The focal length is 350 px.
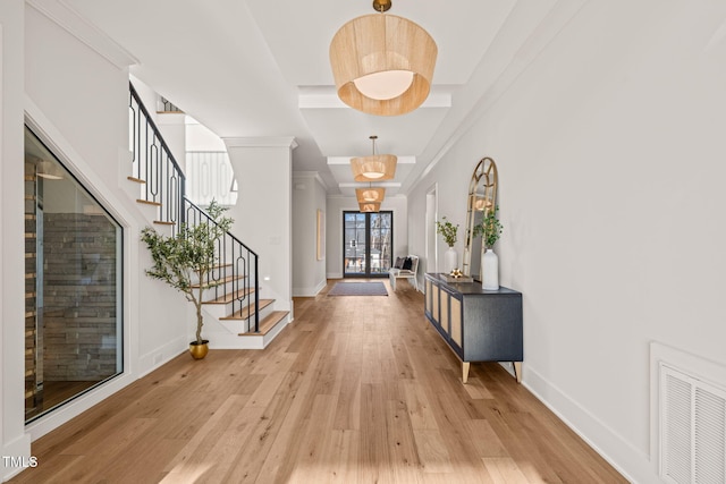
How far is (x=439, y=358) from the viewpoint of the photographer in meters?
3.64

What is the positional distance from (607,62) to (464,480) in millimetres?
2374

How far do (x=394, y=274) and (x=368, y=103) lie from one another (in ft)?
23.1

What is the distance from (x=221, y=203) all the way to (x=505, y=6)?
5860 millimetres

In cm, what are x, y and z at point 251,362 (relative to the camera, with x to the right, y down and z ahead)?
(-115, 124, 361)

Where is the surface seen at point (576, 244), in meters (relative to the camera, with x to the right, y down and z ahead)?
(1.37, 0.01, 2.23)

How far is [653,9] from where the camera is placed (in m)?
1.65

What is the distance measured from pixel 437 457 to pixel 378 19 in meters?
2.33

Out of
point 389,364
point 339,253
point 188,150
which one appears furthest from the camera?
point 339,253

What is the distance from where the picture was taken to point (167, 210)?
4281mm

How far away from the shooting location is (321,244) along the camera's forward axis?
9289 mm

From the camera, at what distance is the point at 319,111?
3.86 metres

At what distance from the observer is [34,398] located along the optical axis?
2.18 meters

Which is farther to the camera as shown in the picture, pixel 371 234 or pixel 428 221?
pixel 371 234

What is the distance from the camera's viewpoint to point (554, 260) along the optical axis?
2.50m

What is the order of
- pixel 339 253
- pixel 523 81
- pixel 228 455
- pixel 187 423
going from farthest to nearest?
pixel 339 253, pixel 523 81, pixel 187 423, pixel 228 455

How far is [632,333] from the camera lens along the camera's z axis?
178cm

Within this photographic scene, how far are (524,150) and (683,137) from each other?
145cm

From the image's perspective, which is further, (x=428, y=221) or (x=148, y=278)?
(x=428, y=221)

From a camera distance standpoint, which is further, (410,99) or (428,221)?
(428,221)

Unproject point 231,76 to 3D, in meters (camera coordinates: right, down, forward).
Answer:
(-1.25, -1.58, 3.34)

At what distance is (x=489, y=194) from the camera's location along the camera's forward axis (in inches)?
145

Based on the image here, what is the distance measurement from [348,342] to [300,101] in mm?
2820
